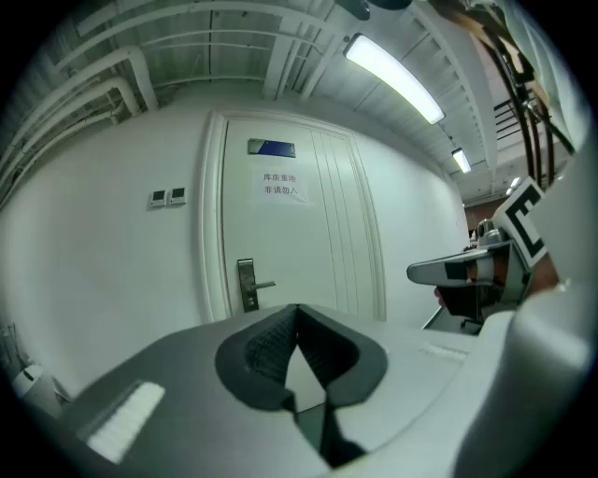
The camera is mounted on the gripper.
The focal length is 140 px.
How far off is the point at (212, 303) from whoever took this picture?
That's 20.7 in.

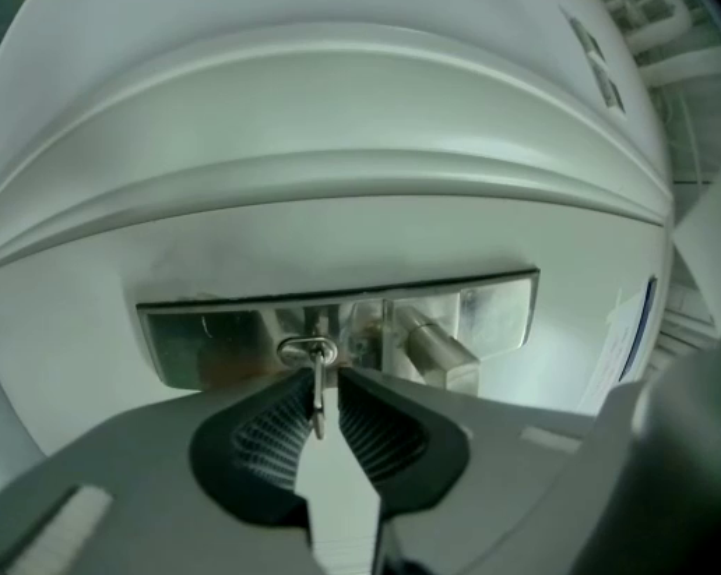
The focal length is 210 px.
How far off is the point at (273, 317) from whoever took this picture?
That's 4.6 in.

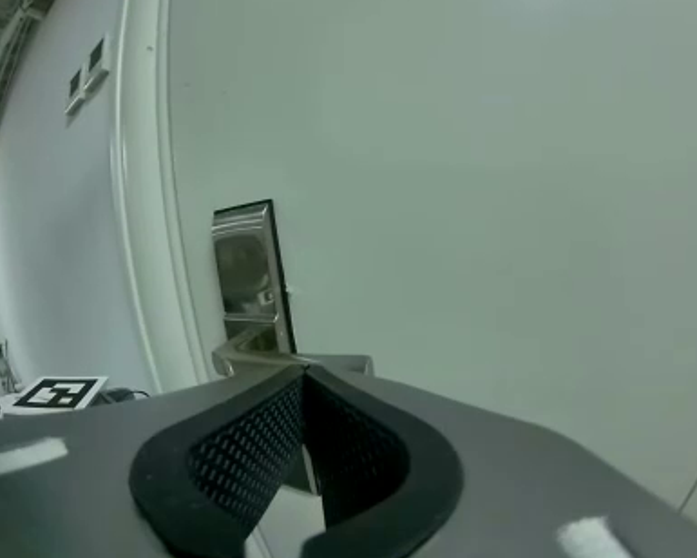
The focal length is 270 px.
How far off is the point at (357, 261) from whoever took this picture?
That's 8.1 in.

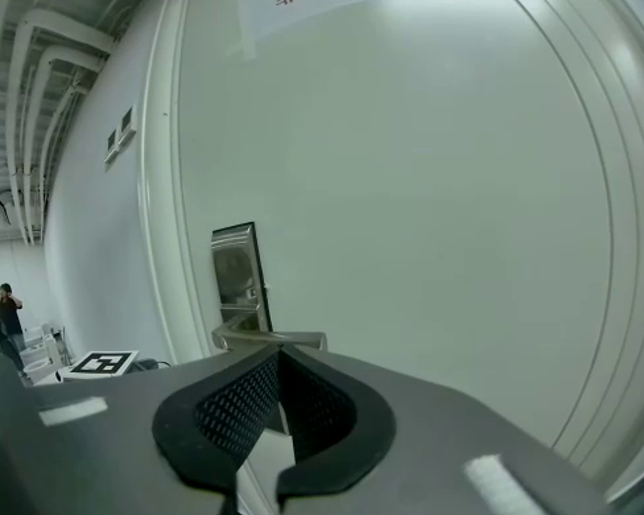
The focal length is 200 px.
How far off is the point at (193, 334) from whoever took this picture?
That's 10.9 in.

